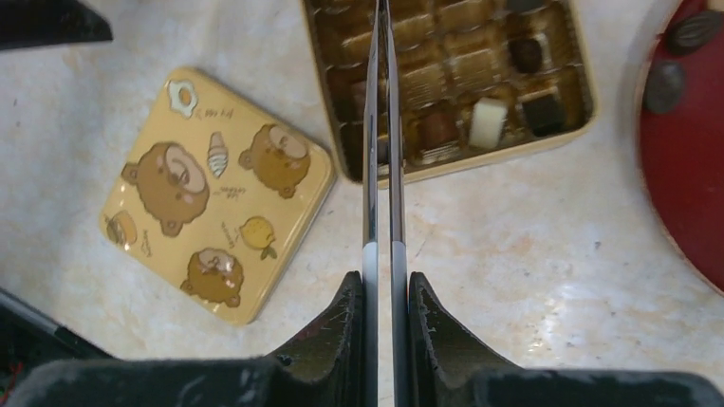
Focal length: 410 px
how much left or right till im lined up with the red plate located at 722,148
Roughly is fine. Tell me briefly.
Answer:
About 9 inches to the right, I think.
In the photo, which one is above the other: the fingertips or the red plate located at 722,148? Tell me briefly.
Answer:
The red plate located at 722,148 appears above the fingertips in the photo.
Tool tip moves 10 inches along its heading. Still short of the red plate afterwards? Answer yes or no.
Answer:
No.
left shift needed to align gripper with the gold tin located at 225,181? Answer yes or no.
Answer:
Yes.
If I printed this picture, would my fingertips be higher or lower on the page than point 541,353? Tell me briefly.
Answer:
The fingertips are higher in the picture.
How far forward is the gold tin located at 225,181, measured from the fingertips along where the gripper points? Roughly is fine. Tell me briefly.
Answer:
About 7 inches, forward only.
